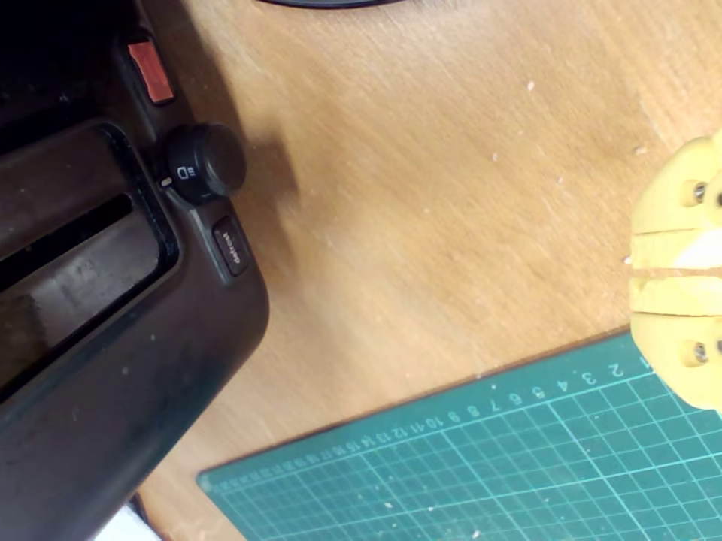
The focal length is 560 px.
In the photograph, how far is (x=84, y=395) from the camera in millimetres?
202

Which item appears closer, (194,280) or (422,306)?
(194,280)

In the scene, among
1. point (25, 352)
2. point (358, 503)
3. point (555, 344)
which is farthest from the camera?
point (358, 503)

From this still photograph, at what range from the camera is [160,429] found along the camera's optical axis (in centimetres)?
23.8

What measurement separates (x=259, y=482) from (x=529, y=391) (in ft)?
0.868

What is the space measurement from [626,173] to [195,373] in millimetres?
217

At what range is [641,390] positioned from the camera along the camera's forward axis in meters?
0.305

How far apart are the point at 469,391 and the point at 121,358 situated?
21.2 cm

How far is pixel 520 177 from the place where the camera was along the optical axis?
27.6 centimetres

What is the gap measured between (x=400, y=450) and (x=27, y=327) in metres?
0.278

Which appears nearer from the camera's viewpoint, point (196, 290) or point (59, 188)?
point (59, 188)

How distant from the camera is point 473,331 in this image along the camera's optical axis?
32.8cm

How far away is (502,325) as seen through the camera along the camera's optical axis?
318 millimetres

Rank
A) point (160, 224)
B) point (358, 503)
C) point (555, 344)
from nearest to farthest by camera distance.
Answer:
point (160, 224) < point (555, 344) < point (358, 503)

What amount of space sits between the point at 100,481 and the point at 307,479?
0.883ft

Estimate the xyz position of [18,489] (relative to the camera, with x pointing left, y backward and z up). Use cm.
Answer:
(11.3, -17.6, -7.3)

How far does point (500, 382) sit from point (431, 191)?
0.124 m

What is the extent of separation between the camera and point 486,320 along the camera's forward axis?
320 millimetres

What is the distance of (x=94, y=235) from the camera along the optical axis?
0.700 feet

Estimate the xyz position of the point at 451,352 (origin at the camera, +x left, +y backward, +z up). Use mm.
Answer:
(-55, -341, -50)

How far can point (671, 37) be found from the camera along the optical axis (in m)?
0.229

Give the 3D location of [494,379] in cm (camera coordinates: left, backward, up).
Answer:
(-7.9, -33.7, -6.5)
